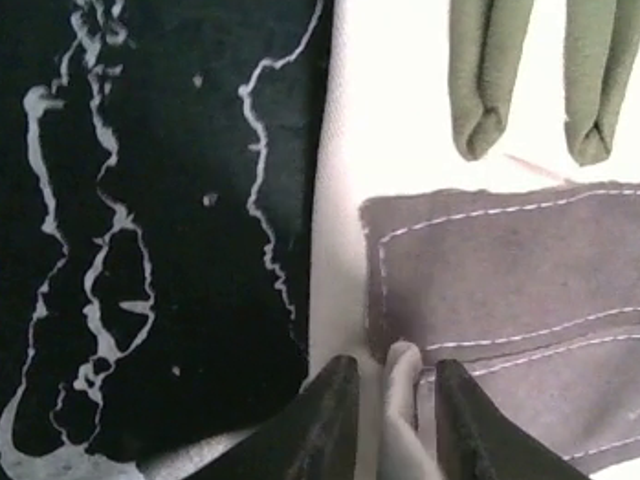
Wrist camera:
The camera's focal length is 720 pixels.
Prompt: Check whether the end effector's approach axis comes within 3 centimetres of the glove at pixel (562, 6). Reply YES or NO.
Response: NO

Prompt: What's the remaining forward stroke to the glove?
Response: 5.8 centimetres

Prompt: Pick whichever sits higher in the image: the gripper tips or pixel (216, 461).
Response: the gripper tips

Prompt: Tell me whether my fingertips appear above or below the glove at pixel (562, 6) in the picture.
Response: below

